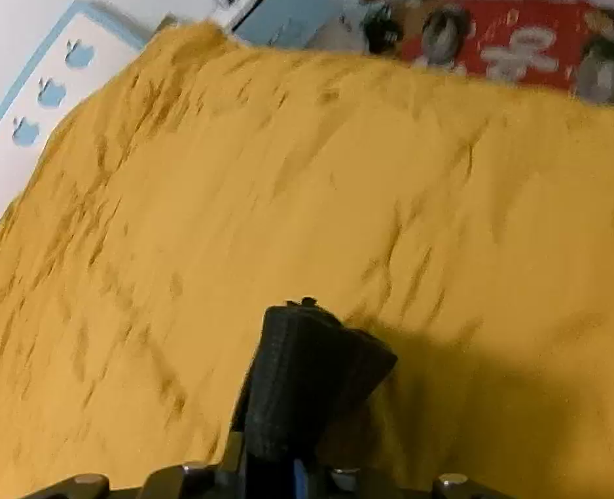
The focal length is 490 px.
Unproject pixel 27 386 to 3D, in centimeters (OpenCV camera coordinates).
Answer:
(-57.5, 26.6, 85.8)

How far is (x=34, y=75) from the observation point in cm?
151.1

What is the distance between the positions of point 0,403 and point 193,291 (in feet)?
2.75

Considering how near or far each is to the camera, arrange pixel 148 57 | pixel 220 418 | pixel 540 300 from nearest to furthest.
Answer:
1. pixel 540 300
2. pixel 220 418
3. pixel 148 57

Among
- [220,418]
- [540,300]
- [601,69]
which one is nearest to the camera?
[540,300]

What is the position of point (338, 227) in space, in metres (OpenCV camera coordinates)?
(0.024, -0.017, 0.377)

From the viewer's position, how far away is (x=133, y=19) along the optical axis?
1626 mm

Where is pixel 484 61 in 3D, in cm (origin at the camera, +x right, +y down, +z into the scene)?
(51.3, -55.8, 127.8)

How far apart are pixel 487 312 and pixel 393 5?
6.360 ft

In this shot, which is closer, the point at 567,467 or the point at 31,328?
the point at 567,467

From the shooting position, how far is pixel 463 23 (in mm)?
1397

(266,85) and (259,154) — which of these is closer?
(259,154)

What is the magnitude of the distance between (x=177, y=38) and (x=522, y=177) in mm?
1181

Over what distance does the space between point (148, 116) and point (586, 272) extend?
42.78 inches

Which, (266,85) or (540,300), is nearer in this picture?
(540,300)

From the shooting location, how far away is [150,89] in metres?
1.13

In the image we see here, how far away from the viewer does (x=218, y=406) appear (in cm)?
36.9

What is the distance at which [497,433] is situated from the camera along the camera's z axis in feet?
0.67

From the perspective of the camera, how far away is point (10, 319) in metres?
1.18

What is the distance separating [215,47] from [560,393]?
1140 mm

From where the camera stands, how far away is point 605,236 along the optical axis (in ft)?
0.72

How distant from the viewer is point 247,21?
1.39 meters

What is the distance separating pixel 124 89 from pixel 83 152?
7.95 inches
